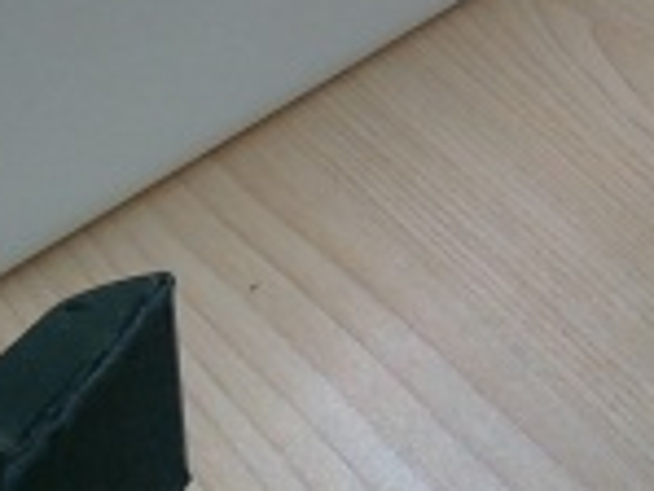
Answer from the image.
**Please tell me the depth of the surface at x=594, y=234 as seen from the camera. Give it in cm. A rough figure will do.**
21

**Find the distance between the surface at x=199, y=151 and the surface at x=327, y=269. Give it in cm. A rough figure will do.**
5

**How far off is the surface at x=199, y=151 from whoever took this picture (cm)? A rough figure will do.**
25

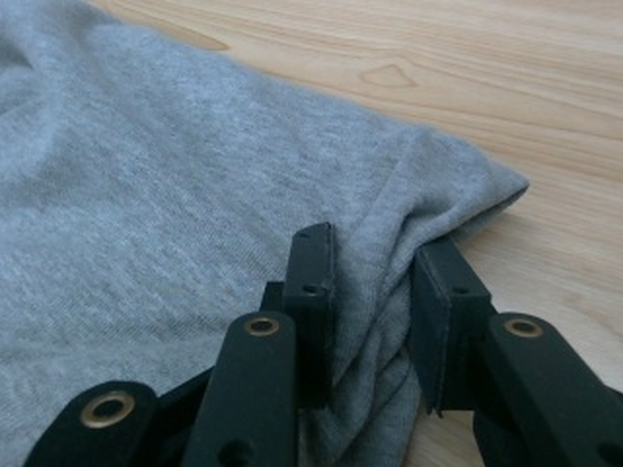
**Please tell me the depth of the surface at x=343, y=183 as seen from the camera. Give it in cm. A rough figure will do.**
9

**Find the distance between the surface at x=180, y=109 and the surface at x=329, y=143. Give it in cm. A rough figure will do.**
4

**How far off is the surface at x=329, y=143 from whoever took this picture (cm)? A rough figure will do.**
9

